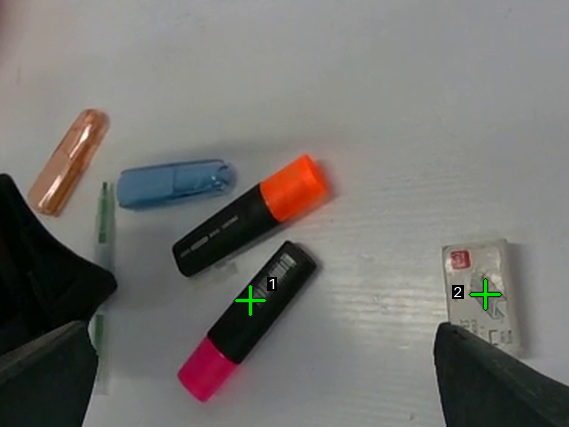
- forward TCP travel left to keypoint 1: 4.6 inches
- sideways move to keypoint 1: Left: 0.6 inches
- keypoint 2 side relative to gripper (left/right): Right
